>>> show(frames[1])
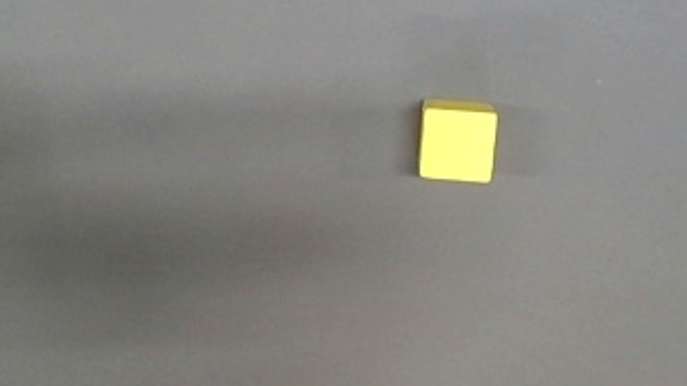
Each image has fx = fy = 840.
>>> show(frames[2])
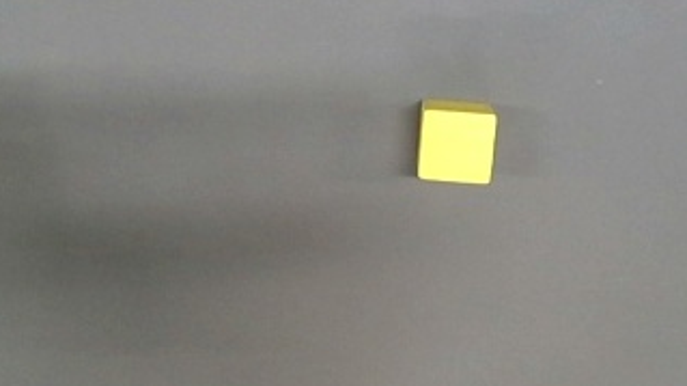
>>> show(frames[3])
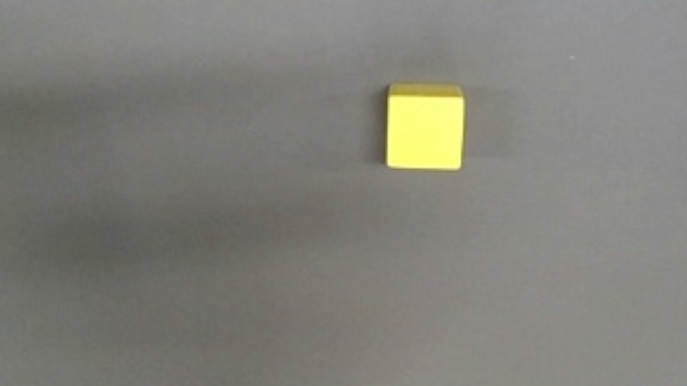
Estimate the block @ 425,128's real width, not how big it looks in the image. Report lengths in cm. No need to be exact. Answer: It's about 5 cm across.
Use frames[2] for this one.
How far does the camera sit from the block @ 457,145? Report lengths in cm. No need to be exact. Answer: Close to 56 cm.
